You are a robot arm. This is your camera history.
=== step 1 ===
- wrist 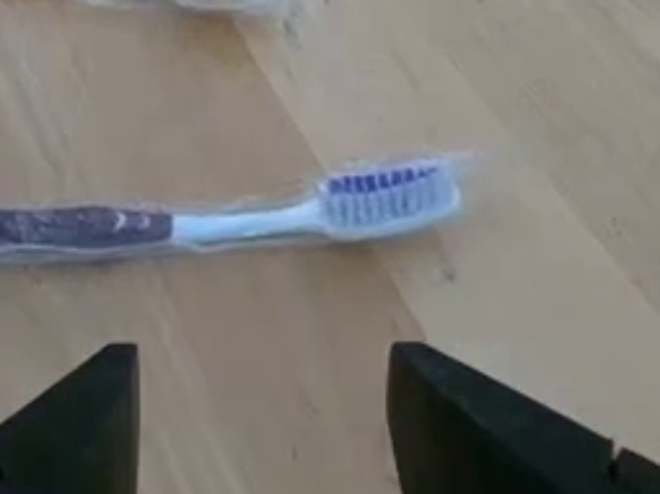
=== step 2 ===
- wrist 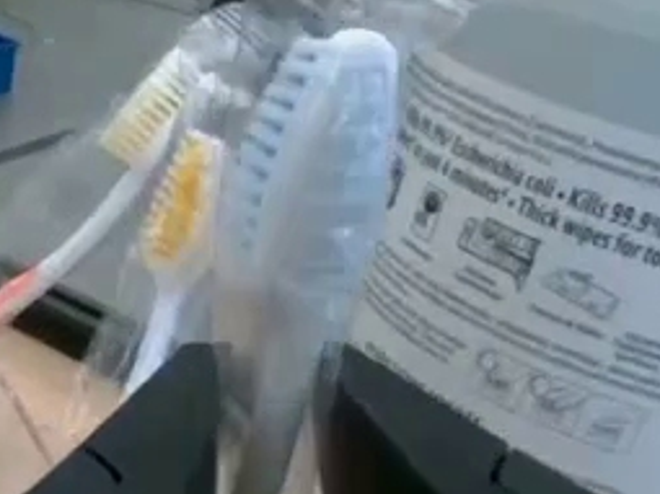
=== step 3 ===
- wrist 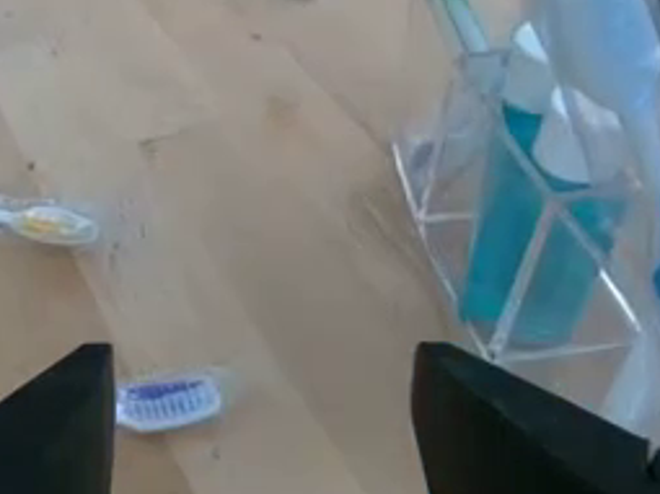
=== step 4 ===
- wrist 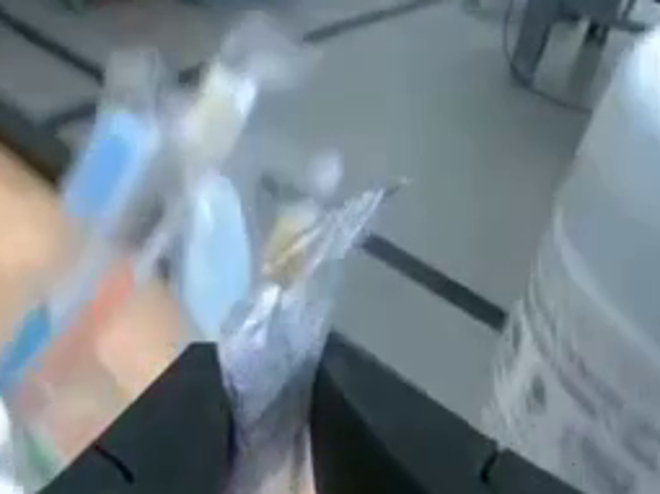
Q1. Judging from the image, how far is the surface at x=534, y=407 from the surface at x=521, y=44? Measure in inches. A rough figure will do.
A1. approximately 107 inches

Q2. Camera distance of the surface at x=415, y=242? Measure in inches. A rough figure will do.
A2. approximately 77 inches

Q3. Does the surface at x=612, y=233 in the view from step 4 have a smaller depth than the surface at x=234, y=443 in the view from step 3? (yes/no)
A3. yes

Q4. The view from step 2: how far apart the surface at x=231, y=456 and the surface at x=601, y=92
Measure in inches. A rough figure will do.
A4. approximately 4 inches

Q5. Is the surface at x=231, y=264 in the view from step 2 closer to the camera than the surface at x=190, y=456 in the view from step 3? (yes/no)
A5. yes

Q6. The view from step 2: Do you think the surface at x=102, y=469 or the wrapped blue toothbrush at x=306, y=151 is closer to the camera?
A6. the surface at x=102, y=469

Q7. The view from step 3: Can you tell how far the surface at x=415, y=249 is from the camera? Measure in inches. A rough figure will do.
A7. approximately 13 inches

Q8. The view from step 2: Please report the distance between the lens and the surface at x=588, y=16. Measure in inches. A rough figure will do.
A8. approximately 6 inches

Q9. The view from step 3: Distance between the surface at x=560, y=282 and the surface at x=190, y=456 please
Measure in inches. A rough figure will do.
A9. approximately 5 inches

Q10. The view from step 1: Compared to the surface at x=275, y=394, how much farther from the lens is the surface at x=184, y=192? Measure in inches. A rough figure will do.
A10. approximately 1 inch

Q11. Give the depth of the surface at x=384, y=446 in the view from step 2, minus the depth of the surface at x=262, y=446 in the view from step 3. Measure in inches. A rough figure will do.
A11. -7 inches

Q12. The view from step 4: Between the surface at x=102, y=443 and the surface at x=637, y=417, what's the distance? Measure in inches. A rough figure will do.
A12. approximately 4 inches

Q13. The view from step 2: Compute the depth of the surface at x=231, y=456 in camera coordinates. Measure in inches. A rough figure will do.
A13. approximately 4 inches

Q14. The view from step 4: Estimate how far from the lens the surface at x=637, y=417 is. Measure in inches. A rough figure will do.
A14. approximately 6 inches

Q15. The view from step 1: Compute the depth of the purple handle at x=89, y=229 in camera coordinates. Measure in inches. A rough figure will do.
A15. approximately 7 inches

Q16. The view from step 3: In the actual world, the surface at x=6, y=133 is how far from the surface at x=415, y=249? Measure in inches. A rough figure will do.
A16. approximately 7 inches

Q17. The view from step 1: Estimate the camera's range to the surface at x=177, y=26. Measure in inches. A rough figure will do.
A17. approximately 9 inches

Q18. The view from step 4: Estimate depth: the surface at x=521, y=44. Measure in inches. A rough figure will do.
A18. approximately 108 inches

